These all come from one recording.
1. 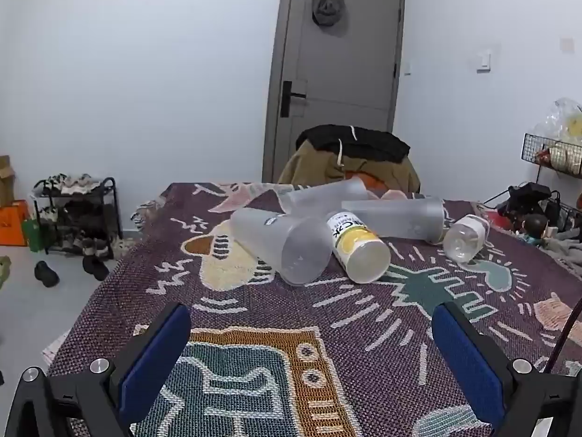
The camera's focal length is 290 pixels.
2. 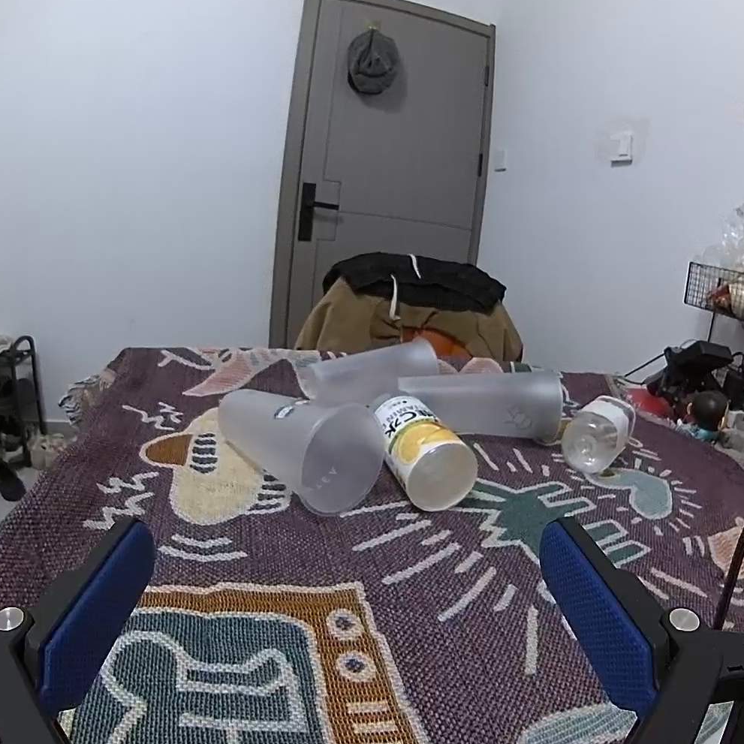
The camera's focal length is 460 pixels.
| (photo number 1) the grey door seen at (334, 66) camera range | 66.1 inches |
